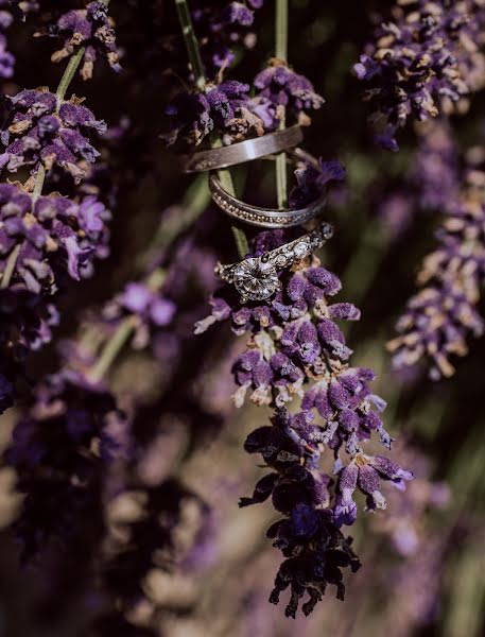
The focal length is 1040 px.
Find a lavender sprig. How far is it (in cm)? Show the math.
Position in the image: (316, 426)
Endpoints: (275, 231), (342, 598)
Apparent size = √((342 − 275)² + (598 − 231)²) = 373 px
Physical size ≈ 6.1 cm
Distance = focal length × physical size / apparent size = 1040 × 6.1 / 373 = 17.0 cm
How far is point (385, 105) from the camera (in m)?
0.19
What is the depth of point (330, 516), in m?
0.17
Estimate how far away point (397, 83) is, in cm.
18.6
